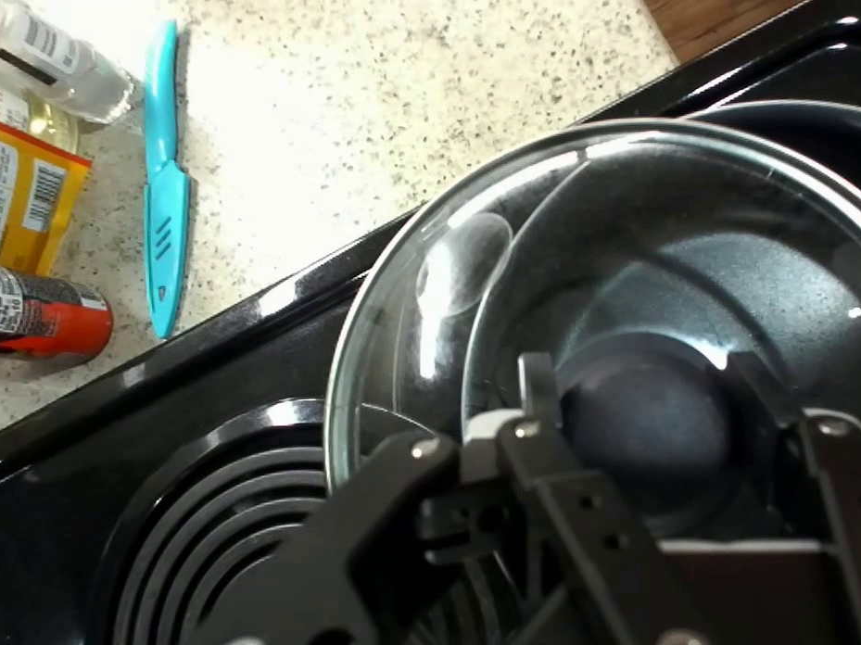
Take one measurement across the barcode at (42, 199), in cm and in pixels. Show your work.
True size ~ 4.0 cm
Endpoints: (35, 230), (51, 165)
Apparent size = sqrt((51 - 35)**2 + (230 - 165)**2) = 67 px
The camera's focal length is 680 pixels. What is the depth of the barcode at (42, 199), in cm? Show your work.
Distance = focal length * true size / apparent size = 680 * 4.0 / 67 = 40.6 cm
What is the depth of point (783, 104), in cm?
21.8
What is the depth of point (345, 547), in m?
0.095
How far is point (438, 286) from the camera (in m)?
0.203
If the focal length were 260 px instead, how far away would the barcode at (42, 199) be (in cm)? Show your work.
Distance = focal length * true size / apparent size = 260 * 4.0 / 67 = 15.5 cm
